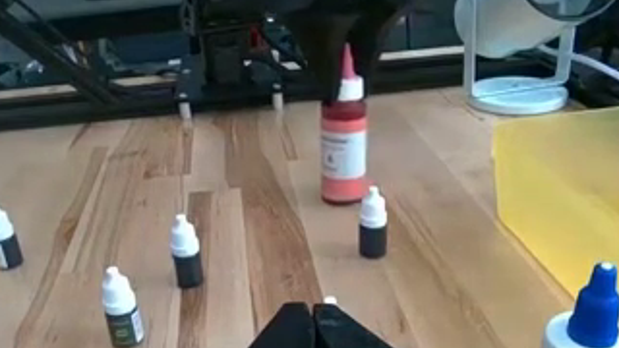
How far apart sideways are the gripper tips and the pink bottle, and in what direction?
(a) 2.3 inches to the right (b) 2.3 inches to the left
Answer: (a) 2.3 inches to the right
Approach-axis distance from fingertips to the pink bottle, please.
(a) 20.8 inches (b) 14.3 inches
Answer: (b) 14.3 inches
